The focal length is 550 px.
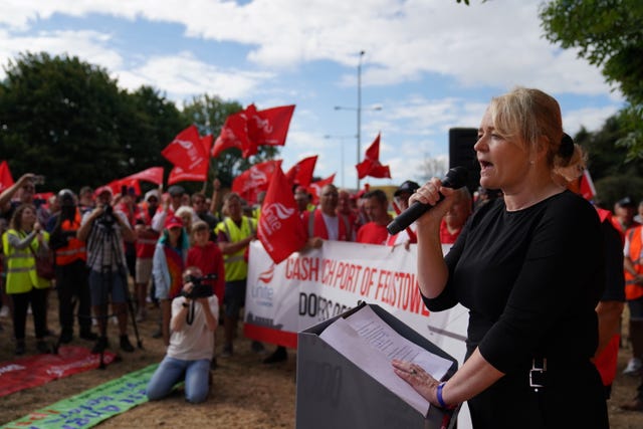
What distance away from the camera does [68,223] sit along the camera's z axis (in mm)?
7645

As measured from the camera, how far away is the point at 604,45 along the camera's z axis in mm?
9070

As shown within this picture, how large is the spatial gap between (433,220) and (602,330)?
5.09 feet

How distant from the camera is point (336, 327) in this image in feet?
5.41

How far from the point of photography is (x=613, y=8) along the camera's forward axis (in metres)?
8.02

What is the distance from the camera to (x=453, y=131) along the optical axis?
382cm

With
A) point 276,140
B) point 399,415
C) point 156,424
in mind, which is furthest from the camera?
point 276,140

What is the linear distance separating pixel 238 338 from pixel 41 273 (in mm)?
2894

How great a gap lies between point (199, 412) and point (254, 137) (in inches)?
210

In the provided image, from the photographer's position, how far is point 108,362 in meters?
6.88

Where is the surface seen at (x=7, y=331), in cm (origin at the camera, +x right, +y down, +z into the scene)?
(-477, 177, 837)

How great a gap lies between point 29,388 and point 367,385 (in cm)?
557

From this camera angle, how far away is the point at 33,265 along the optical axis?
7426 mm

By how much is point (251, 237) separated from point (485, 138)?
600 cm

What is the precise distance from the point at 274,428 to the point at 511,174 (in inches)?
158

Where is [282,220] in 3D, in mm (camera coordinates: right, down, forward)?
(-442, 69, 6293)

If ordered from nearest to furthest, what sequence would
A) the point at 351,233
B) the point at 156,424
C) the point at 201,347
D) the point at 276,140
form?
the point at 156,424 < the point at 201,347 < the point at 351,233 < the point at 276,140

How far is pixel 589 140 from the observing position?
134 ft

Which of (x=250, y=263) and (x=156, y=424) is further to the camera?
(x=250, y=263)

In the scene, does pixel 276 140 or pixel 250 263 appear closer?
pixel 250 263

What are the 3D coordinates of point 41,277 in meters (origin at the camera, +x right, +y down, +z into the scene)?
(-3.77, 0.85, 7.42)

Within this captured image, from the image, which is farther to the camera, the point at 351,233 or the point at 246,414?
the point at 351,233

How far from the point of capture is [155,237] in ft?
31.6
